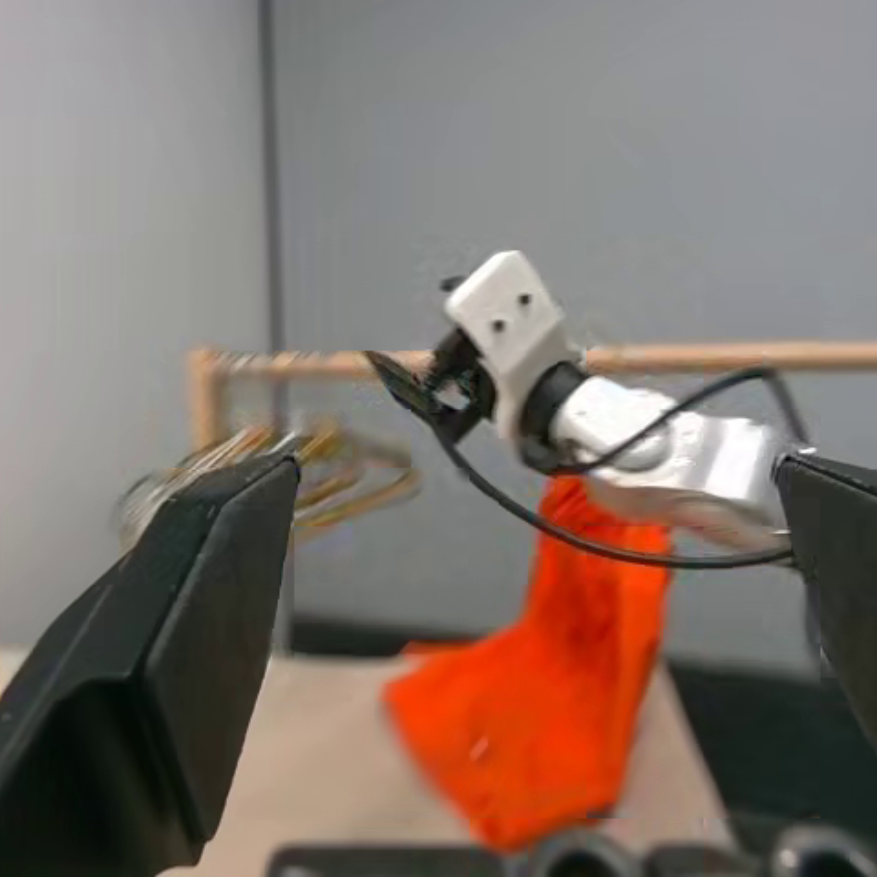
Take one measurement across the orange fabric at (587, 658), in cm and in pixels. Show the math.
Actual size: about 25.3 cm
Endpoints: (447, 797), (667, 580)
Size in the image = sqrt((667 - 447)^2 + (797 - 580)^2) = 309 px
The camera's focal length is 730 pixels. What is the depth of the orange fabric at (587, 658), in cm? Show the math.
Depth = focal length * actual size / size in the image = 730 * 25.3 / 309 = 59.8 cm
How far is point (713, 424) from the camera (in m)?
0.384
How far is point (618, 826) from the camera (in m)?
0.491
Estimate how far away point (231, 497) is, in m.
0.081
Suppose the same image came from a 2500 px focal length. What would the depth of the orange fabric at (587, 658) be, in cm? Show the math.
Depth = focal length * actual size / size in the image = 2500 * 25.3 / 309 = 204.7 cm
